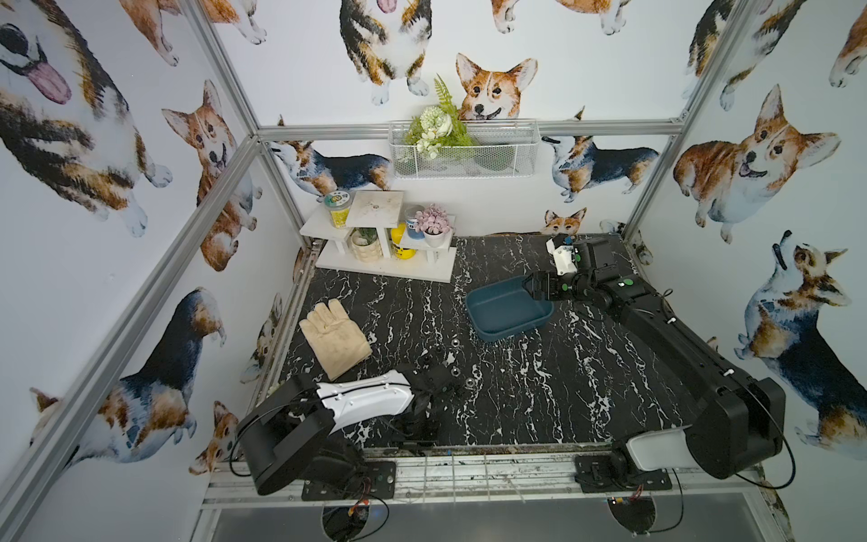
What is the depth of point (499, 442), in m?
0.805
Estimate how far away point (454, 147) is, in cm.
84.7
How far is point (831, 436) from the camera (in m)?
0.607
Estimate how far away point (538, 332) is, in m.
0.993
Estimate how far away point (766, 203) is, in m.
0.736
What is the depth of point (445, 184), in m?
1.113
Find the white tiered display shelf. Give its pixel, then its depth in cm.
(381, 235), 108.9 cm
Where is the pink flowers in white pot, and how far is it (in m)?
(431, 221), 0.912 m
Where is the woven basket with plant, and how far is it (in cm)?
(366, 247), 110.5 cm
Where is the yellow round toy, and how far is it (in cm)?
(396, 235), 107.4 cm
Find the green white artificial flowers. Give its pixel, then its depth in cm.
(441, 124), 78.6 cm
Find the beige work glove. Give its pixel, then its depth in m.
(341, 346), 0.962 m
